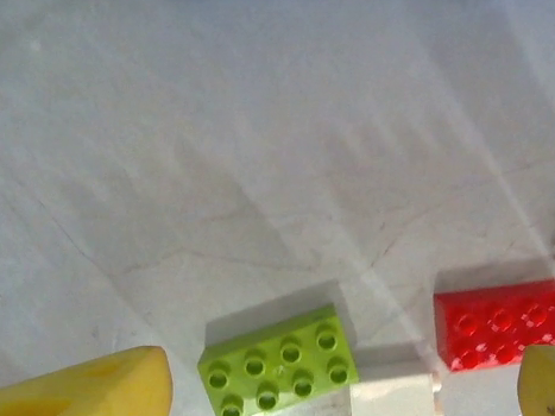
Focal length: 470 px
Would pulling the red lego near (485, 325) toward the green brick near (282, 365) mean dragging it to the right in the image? no
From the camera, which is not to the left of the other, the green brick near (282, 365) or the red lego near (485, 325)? the red lego
